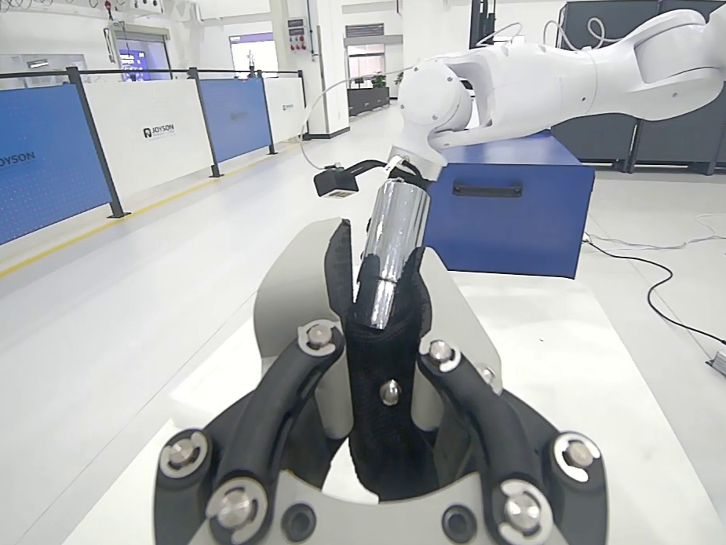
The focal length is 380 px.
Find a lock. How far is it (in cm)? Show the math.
Location: (394, 239)
Edge pixels: (364, 249), (408, 258)
Size in the image = sqrt((408 - 364)^2 + (258 - 249)^2) = 45 px
Actual size: about 1.6 cm
Distance from the camera = focal length * actual size / size in the image = 380 * 1.6 / 45 = 13.5 cm
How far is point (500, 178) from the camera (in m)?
0.760
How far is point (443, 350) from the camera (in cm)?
9.1
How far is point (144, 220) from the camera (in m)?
3.088
